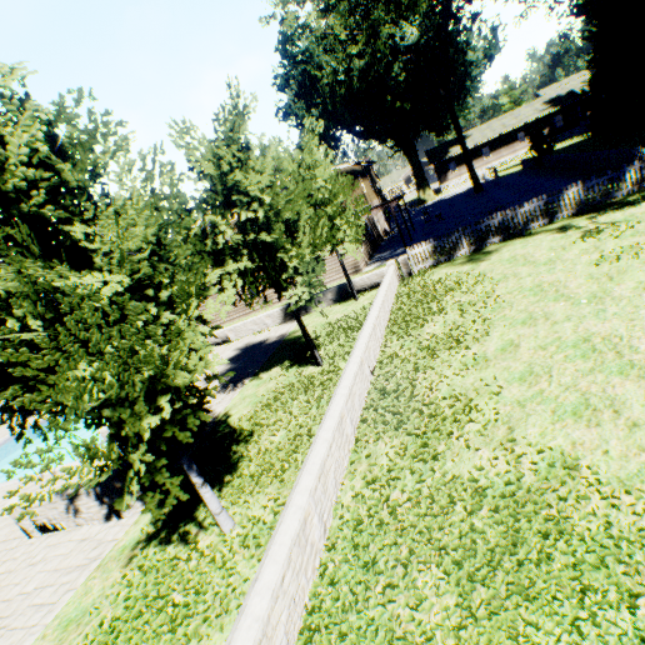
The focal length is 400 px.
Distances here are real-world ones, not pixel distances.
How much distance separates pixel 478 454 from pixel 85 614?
7020 mm

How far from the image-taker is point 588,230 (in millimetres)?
14002

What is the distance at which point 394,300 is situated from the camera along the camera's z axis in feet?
54.0

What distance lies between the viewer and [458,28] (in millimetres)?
39963

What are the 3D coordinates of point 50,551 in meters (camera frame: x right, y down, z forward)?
(-6.16, 5.23, 9.38)

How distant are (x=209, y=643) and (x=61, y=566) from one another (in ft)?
17.3

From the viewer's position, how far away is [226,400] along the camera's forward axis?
13856mm

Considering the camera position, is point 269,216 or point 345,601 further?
point 269,216

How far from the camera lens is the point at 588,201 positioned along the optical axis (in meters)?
16.3

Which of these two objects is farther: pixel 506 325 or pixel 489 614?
pixel 506 325

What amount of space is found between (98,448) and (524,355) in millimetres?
7768

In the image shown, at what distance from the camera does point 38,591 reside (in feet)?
26.5

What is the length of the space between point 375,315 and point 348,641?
9368mm

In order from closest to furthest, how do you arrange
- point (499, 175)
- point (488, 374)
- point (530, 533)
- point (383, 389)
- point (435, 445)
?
point (530, 533)
point (435, 445)
point (488, 374)
point (383, 389)
point (499, 175)

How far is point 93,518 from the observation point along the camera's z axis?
9.68 meters

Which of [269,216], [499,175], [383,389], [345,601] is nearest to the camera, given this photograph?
[345,601]

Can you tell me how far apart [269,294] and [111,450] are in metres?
23.1

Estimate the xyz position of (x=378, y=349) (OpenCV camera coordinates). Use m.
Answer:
(1.68, 0.82, 11.84)

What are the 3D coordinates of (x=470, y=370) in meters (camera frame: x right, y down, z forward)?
(3.27, 1.07, 8.58)

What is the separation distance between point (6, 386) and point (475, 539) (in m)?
6.67

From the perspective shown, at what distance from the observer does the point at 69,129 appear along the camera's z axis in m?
5.83

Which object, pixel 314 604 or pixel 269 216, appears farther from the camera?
pixel 269 216

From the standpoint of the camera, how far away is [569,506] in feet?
15.1
